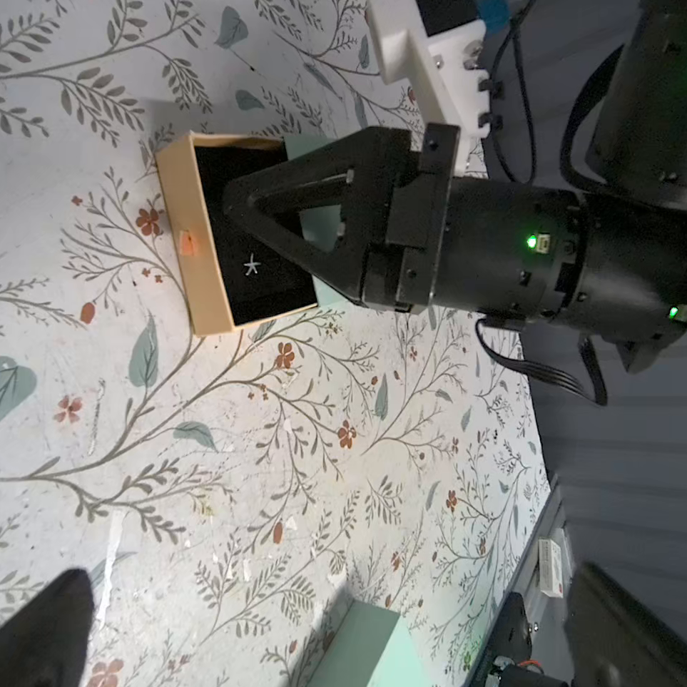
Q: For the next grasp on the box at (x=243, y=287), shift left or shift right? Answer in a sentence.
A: Aligning the TCP with the box at (x=243, y=287) requires a shift to the left.
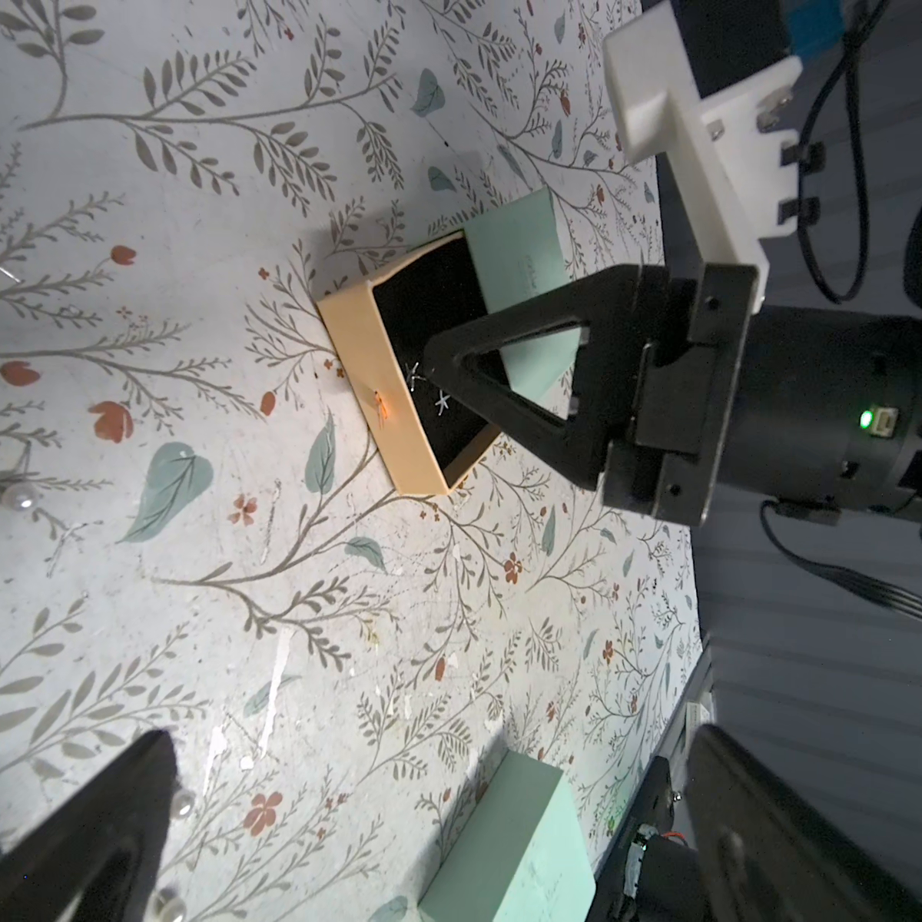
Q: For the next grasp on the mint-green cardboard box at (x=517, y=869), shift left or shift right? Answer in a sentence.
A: Aligning the TCP with the mint-green cardboard box at (x=517, y=869) requires a shift to the right.
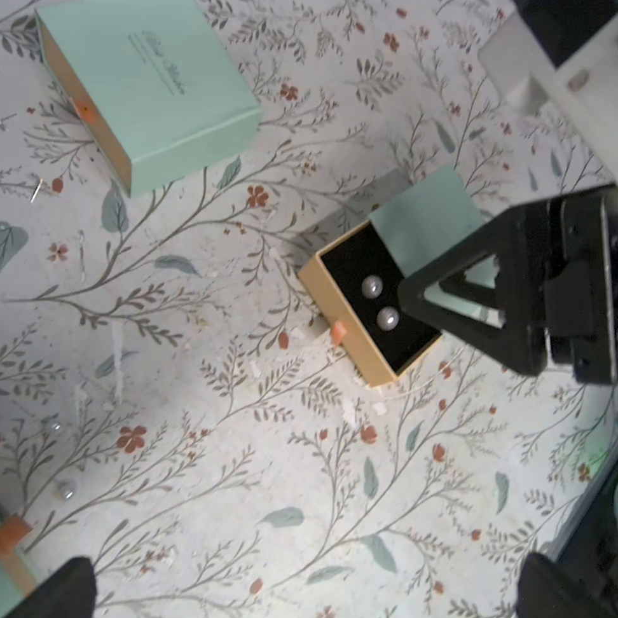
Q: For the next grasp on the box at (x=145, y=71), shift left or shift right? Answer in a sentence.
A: Aligning the TCP with the box at (x=145, y=71) requires a shift to the left.
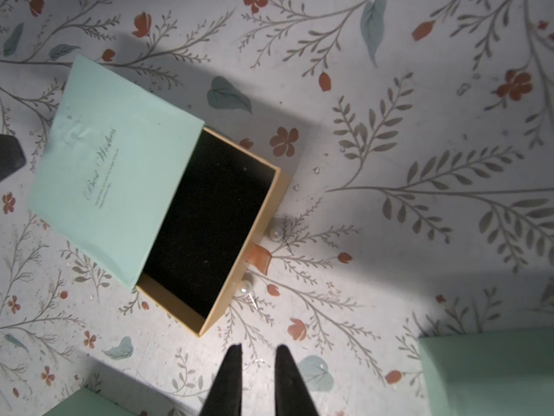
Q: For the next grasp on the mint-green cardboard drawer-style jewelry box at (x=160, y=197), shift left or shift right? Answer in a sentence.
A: Aligning the TCP with the mint-green cardboard drawer-style jewelry box at (x=160, y=197) requires a shift to the left.
